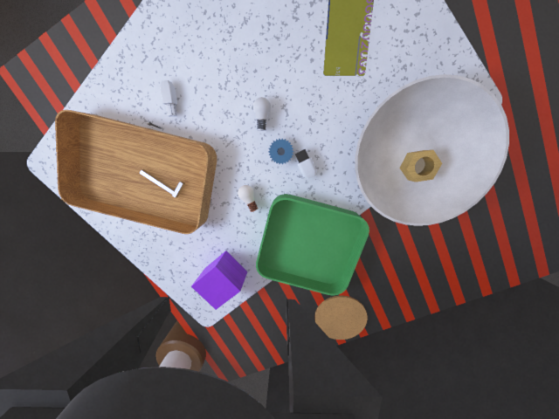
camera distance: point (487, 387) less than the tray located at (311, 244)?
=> no
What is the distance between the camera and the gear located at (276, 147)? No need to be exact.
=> 29 centimeters
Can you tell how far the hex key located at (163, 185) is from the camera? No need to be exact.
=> 32 centimeters
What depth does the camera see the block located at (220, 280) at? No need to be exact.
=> 31 centimeters
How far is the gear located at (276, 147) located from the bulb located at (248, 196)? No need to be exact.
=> 8 centimeters
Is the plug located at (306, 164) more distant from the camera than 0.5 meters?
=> no
